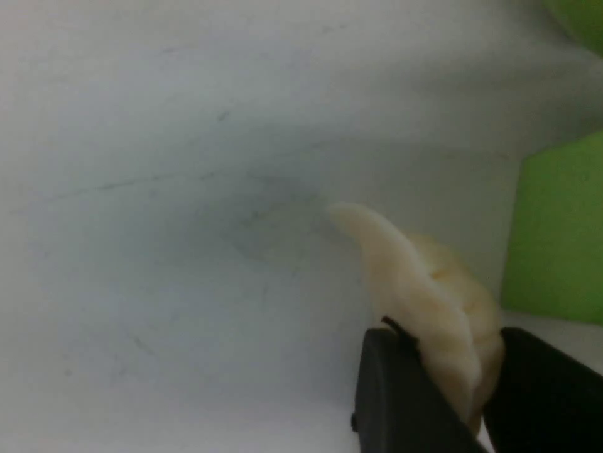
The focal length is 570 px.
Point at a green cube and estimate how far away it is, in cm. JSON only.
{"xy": [563, 252], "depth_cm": 11.1}
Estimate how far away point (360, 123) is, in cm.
13.5
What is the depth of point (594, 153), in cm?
10.7
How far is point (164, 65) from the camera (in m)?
0.134
